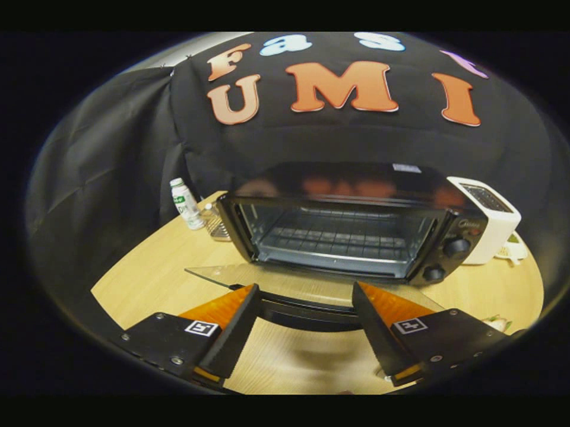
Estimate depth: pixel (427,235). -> approximately 205 millimeters
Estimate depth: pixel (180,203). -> approximately 603 millimeters
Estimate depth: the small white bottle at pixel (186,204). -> approximately 614 millimeters
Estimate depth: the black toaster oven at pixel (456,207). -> approximately 162 millimeters
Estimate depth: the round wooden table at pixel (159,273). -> approximately 442 millimeters
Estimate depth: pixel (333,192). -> approximately 250 millimeters
